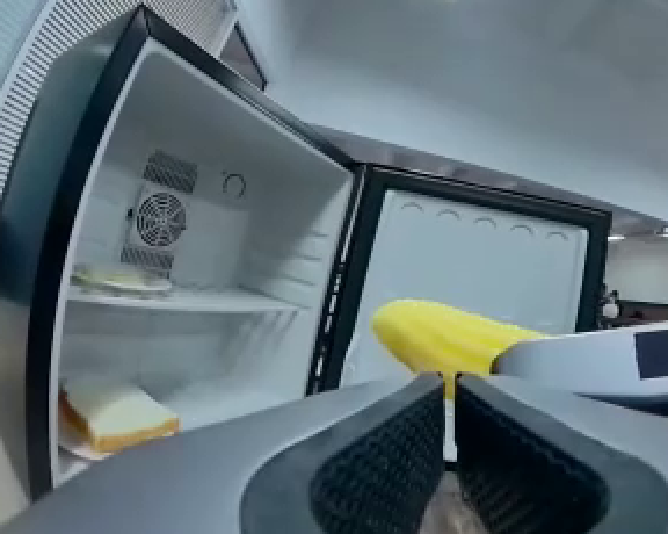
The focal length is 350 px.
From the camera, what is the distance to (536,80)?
2.471m

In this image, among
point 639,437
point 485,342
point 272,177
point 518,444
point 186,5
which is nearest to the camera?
point 639,437

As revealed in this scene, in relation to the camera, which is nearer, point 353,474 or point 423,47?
point 353,474

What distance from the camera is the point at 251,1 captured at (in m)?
2.066

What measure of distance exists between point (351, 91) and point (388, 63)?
1.376ft

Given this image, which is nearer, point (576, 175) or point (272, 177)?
point (272, 177)

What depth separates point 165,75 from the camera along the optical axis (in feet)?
1.090

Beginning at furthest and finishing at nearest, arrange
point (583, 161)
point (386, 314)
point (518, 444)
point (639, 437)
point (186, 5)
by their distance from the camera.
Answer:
point (583, 161) > point (186, 5) > point (386, 314) > point (518, 444) > point (639, 437)

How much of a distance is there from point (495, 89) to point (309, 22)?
183.4cm

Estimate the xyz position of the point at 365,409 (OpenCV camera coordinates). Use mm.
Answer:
(7, 37, 91)

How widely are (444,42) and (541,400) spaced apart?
10.918 feet

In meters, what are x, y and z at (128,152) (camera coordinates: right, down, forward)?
(-0.304, -0.151, 0.489)

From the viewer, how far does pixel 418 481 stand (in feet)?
0.330

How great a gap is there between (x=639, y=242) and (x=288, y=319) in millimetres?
4761

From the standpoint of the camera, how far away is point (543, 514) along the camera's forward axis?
66 mm

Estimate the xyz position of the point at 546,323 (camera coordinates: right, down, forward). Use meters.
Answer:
(0.313, 0.099, 0.471)

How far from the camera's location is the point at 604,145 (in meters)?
2.467

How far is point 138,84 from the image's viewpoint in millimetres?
358

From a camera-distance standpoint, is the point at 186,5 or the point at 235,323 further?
the point at 186,5

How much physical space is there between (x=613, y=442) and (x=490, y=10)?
328.6 centimetres

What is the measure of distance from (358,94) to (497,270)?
2.795 metres

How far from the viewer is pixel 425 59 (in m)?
2.659

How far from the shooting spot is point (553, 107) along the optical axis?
8.196 ft
